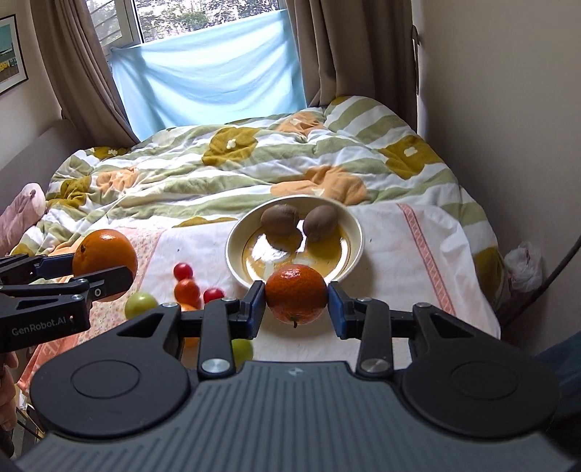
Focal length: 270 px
<question>what depth is the spot at <309, 97> at
Measure in inches. No need to be exact.</question>
<answer>52</answer>
<question>Nearer to camera: the small mandarin located at <296, 294>, or the cream bowl located at <358, 232>?</question>
<answer>small mandarin</answer>
<question>Need depth of the spot at <305, 353> from the camera. Measure in inches. No need to be exact.</question>
<answer>11</answer>
<question>Work out how far the spot at <98, 120> is from the camera's viewpoint. Measure in inches. No need to be exact.</question>
<answer>51</answer>
<question>What's the distance from my viewpoint to the spot at <410, 306>? Measure in inches. No need to be exact.</question>
<answer>12</answer>
<question>Which sits further from the lens, the spot at <405, 264> or the spot at <336, 17>?</question>
<answer>spot at <336, 17></answer>
<question>Is the spot at <214, 135> less than 31 inches away from where the picture was taken?</question>
<answer>no</answer>
